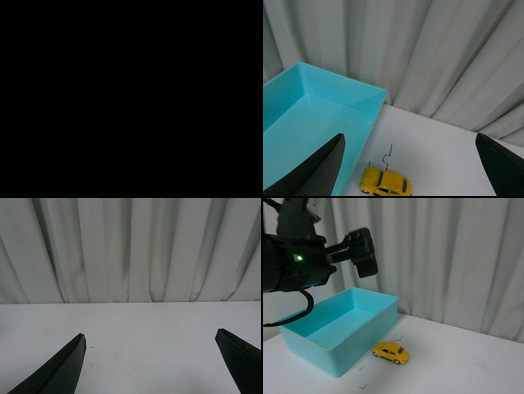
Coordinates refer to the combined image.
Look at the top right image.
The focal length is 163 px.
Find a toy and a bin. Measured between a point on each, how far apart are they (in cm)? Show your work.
Toy: pixel (386, 184), depth ≈ 30.8 cm
Bin: pixel (345, 79), depth ≈ 40.2 cm
Difference in the image plane ≈ 23.5 cm
Depth difference = 40.2 - 30.8 = 9.4 cm
Total distance = √(difference in the image plane² + depth difference²) = √(23.5² + 9.4²) = 25.3 cm
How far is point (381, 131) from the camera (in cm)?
44.2
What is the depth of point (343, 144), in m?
0.100
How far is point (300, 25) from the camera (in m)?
0.385
